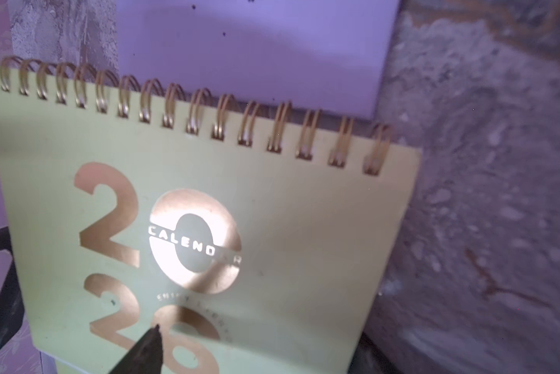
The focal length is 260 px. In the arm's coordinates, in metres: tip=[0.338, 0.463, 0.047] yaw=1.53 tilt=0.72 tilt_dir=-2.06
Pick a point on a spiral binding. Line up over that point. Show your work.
Spiral binding: at (65, 72)
Spot straight below the gripper: (250, 342)
Offset right in the image ~ -0.059 m
Offset up in the image ~ 0.090 m
Image right, in the arm's axes = (cos(yaw), sin(yaw)) = (cos(1.53), sin(1.53)) = (0.041, 0.999)
Image up, in the arm's axes = (-sin(yaw), cos(yaw)) = (-0.999, 0.041)
Move = offset right * image right + offset up * image up = -0.059 * (0.041, 0.999) + 0.090 * (-0.999, 0.041) = (-0.092, -0.055) m
New position = tip + move = (0.338, 0.463) + (-0.092, -0.055) = (0.246, 0.408) m
Length of the move = sqrt((-0.092)**2 + (-0.055)**2) = 0.107 m
Already lined up (within 0.02 m)? 0.107 >= 0.02, so no
